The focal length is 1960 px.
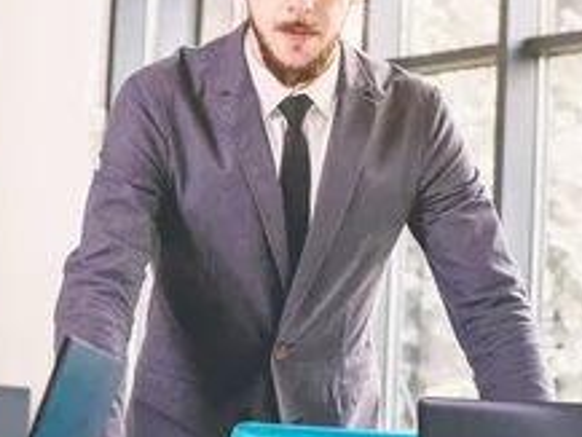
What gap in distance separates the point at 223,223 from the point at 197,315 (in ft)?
0.37

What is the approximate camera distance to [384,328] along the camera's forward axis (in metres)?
6.21

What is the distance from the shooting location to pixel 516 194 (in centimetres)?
577

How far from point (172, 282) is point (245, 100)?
9.1 inches

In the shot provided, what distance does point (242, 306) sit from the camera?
88.9 inches

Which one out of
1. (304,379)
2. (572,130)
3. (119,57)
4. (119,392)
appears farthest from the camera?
(119,57)

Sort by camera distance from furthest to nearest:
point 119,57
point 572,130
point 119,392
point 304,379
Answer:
point 119,57 > point 572,130 > point 304,379 > point 119,392

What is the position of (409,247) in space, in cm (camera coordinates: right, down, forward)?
(38, 10, 632)

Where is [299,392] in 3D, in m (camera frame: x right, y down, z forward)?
(0.01, 0.20, 2.24)

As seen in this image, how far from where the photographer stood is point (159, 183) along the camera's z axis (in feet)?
7.49

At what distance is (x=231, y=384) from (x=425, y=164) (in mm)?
351

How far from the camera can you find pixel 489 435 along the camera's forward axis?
5.47ft

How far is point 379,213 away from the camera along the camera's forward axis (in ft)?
7.55

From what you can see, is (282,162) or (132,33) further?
(132,33)

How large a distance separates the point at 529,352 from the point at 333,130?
0.34 m

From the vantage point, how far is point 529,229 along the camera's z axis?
18.9 feet

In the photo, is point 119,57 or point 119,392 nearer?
point 119,392

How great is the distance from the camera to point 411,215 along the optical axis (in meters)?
2.40

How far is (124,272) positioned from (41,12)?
643 centimetres

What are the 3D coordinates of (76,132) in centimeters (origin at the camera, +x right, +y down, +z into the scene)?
(-87, -35, 792)

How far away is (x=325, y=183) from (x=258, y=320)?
0.58 ft

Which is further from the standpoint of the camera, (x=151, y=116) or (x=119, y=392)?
(x=151, y=116)

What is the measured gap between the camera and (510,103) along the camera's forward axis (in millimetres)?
5787
